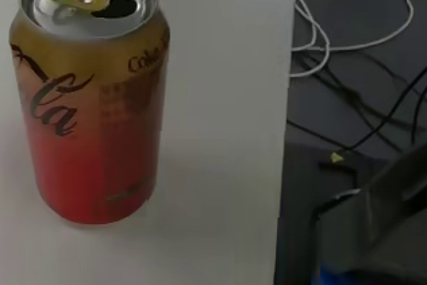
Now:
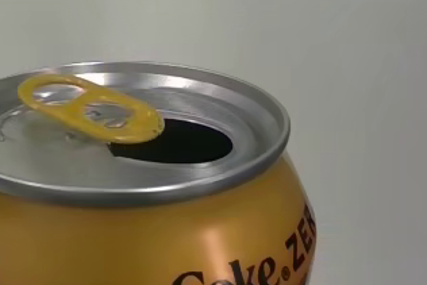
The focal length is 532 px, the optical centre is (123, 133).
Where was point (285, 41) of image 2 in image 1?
hidden
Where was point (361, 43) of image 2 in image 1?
[189, 7]
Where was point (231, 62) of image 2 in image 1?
hidden
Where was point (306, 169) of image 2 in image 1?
hidden
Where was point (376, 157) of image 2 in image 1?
[197, 85]
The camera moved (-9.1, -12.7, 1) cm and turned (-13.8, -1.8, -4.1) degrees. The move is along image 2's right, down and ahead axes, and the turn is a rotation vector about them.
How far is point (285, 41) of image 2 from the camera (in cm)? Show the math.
In image 1: hidden, so can't triangulate
Estimated depth ≈ 36.5 cm
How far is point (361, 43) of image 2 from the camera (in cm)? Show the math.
In image 1: (189, 7)
Lens distortion: small
Without the rotation = (189, 7) rotated by (13.8, 1.8, 4.1) degrees = (228, -134)
Parallax in y = -134 − 43 = -177 px
Pixels from centre = -134 − 133 = -267 px
Depth = (focal length × move down − pixels from centre × move ahead) ÷ parallax = (532 × (-12.7) − (-267) × 1) ÷ (-177) = (-6756.4 − (-267)) ÷ (-177) = -6489.4 ÷ (-177) = 36.7 cm
